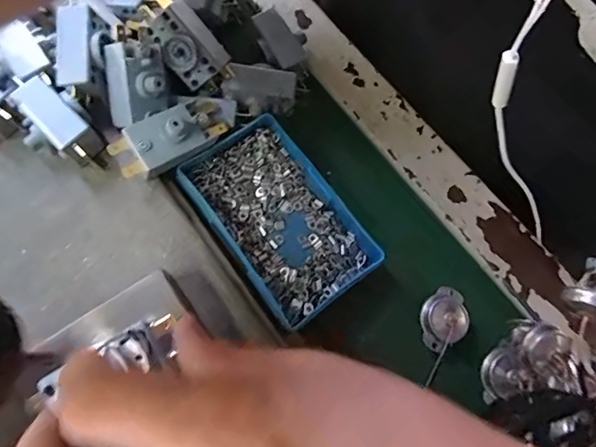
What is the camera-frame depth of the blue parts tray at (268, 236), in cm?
27.6
